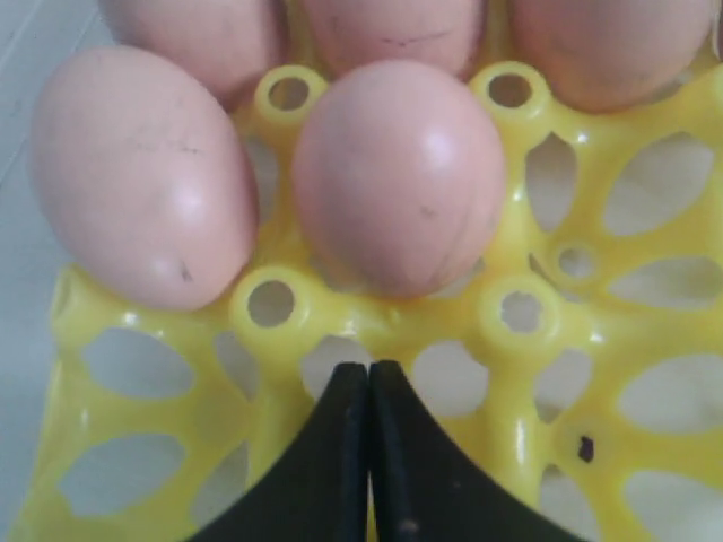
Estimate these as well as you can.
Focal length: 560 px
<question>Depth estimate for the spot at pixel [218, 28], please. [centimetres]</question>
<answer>Maybe 12.9 cm.</answer>
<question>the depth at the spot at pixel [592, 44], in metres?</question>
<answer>Estimated at 0.121 m.</answer>
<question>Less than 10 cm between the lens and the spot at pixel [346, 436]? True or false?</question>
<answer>True</answer>
